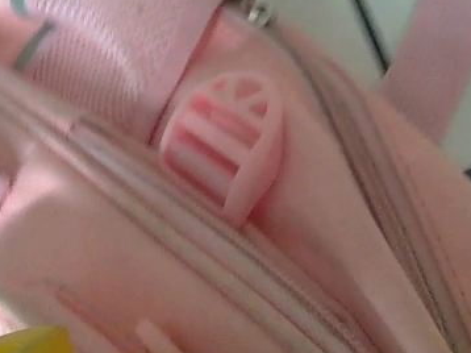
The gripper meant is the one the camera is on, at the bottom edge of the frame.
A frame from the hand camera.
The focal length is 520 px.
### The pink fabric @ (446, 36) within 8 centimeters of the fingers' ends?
nope

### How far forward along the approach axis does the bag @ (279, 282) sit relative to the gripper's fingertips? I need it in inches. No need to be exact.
1 inch

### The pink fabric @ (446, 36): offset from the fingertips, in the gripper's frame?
right: 5.7 centimeters; up: 3.2 centimeters; forward: 10.5 centimeters

